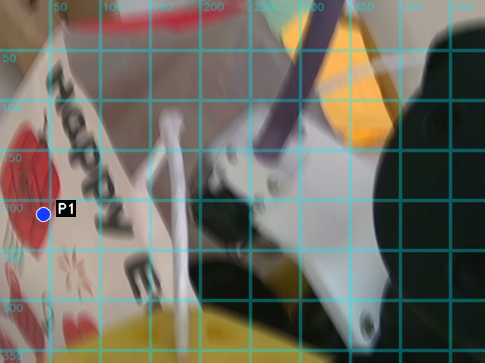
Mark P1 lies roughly 13.2 cm from the fingertips.
